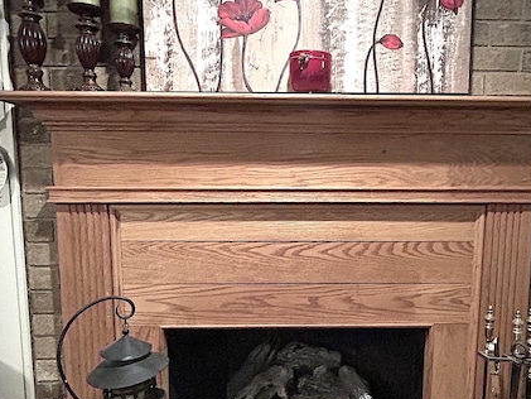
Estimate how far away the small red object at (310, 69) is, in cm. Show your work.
Opposite edges: (288, 71), (332, 71)
True size ≈ 13.4 cm
Size in pixels = 332 − 288 = 44 px
Focal length ≈ 510 px
Distance from the camera = focal length × true size / size in pixels = 510 × 13.4 / 44 = 155.3 cm
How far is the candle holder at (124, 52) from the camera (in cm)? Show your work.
Opposite edges: (123, 23), (123, 90)
True size ≈ 21.1 cm
Size in pixels = 90 − 23 = 67 px
Distance from the camera = focal length × true size / size in pixels = 510 × 21.1 / 67 = 160.6 cm
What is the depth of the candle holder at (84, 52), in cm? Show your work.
Opposite edges: (82, 4), (98, 90)
True size ≈ 27.0 cm
Size in pixels = √((98 − 82)² + (90 − 4)²) = 87 px
Distance from the camera = focal length × true size / size in pixels = 510 × 27.0 / 87 = 158.3 cm
